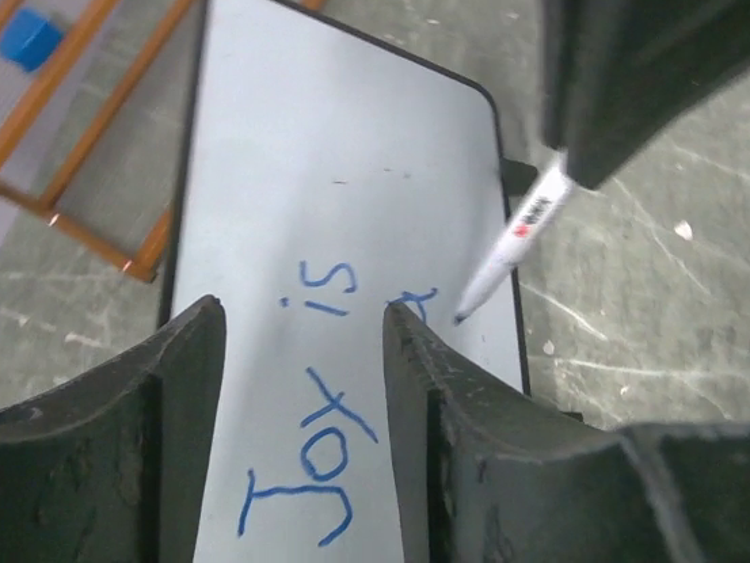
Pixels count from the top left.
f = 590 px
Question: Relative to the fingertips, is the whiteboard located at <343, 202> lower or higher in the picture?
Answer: higher

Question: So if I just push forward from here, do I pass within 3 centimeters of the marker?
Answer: nope

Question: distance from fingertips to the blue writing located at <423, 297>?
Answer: ~17.4 centimeters

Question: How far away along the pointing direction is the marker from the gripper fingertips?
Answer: ~4.3 centimeters

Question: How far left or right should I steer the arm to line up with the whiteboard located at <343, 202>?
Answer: right 1.3 centimeters

